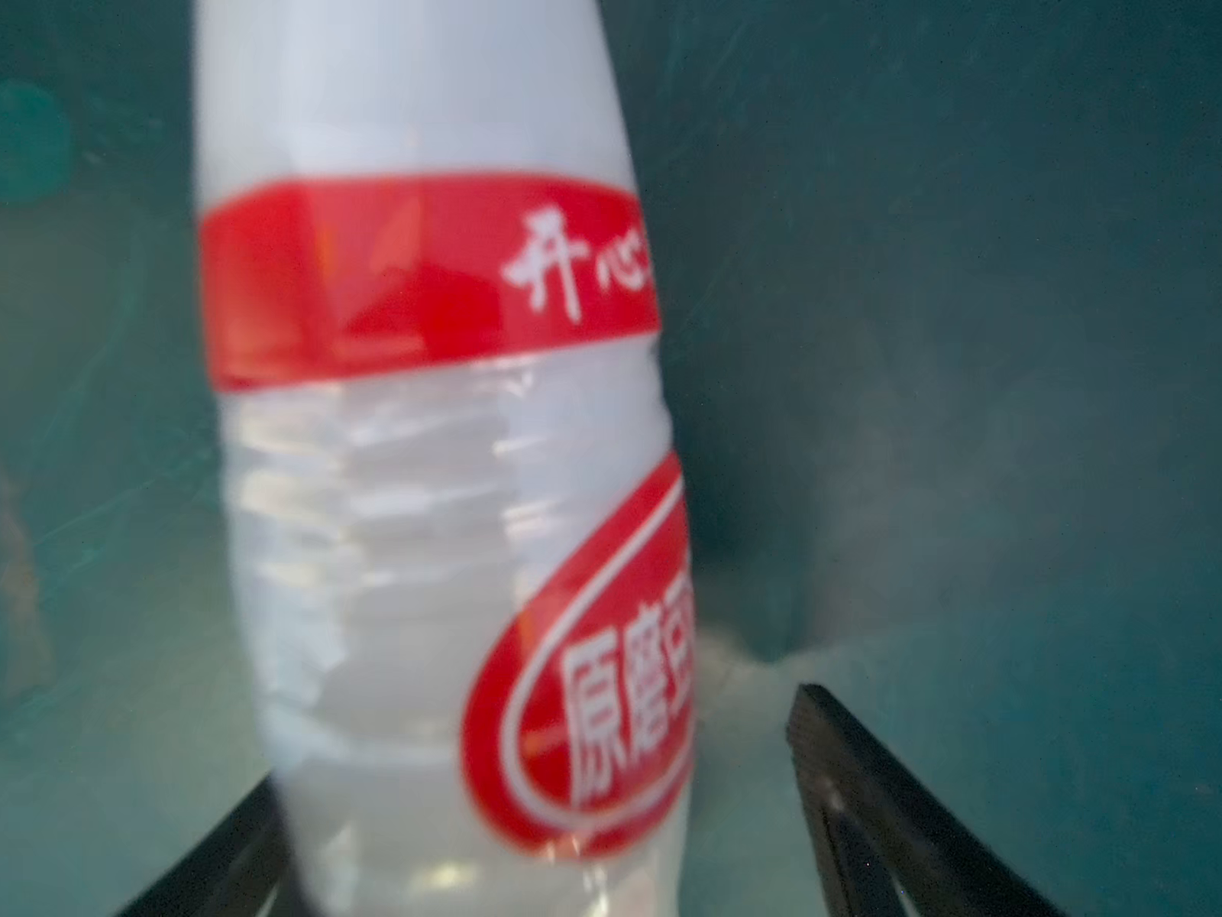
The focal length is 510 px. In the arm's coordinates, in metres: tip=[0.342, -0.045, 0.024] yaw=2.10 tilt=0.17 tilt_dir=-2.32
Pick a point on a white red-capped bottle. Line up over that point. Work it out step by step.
White red-capped bottle: at (481, 759)
Going straight down, the gripper lands at: (570, 663)
Gap right in the image: about -0.008 m
Gap up in the image: about 0.026 m (as if seen from straight overhead; perspective puts the point's pixel below the landing spot)
Image right, in the arm's axes = (cos(yaw), sin(yaw)) = (cos(2.10), sin(2.10)) = (-0.505, 0.863)
Image up, in the arm's axes = (-sin(yaw), cos(yaw)) = (-0.863, -0.505)
Move = gap right * image right + gap up * image up = -0.008 * (-0.505, 0.863) + 0.026 * (-0.863, -0.505) = (-0.018, -0.020) m
Goal = tip + move = (0.342, -0.045) + (-0.018, -0.020) = (0.324, -0.065) m
Length of the move = sqrt((-0.018)^2 + (-0.020)^2) = 0.027 m
Already lined up (within 0.02 m)? 0.027 >= 0.02, so no
